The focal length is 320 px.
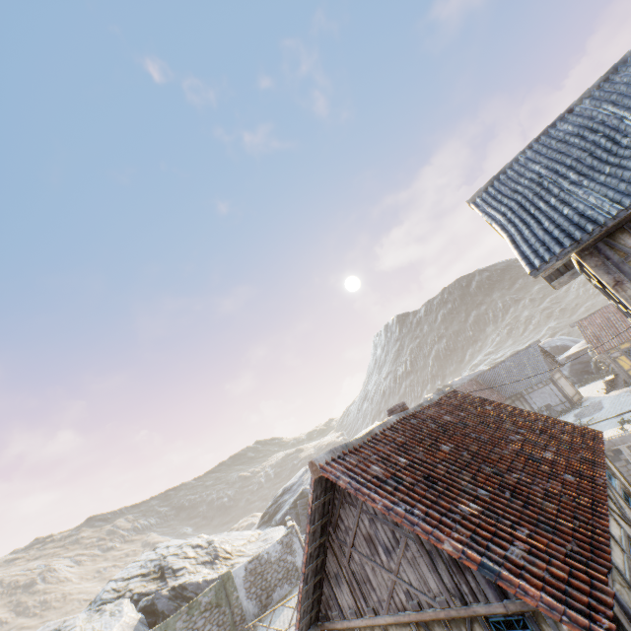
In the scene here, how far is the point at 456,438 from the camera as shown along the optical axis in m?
7.79

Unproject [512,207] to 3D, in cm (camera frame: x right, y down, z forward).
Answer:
(464, -255, 745)

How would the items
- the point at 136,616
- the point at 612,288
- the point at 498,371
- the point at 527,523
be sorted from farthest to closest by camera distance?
1. the point at 498,371
2. the point at 136,616
3. the point at 612,288
4. the point at 527,523

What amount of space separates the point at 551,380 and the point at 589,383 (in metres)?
9.40

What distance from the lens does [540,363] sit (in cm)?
2873

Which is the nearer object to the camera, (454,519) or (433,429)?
(454,519)

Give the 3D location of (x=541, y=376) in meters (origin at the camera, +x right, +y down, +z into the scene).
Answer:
(20.16, 5.40, 28.11)

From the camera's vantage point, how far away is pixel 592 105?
703 cm

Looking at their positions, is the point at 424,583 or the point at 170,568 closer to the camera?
the point at 424,583

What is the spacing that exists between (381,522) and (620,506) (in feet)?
16.6

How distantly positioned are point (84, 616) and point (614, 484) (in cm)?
2830

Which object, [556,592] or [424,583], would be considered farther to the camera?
[424,583]

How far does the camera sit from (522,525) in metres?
5.00

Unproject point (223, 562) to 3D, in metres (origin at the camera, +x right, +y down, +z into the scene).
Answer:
(-7.57, 20.29, 25.92)

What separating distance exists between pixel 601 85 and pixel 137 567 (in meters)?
39.6

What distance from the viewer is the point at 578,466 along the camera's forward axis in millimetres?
6988

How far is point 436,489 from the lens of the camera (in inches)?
225

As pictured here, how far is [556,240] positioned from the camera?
584 cm

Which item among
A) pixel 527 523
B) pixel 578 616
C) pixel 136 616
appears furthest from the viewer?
pixel 136 616

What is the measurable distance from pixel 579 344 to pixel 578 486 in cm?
4758

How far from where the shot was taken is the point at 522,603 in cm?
440

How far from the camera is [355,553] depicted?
6.29 metres

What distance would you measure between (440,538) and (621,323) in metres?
30.3
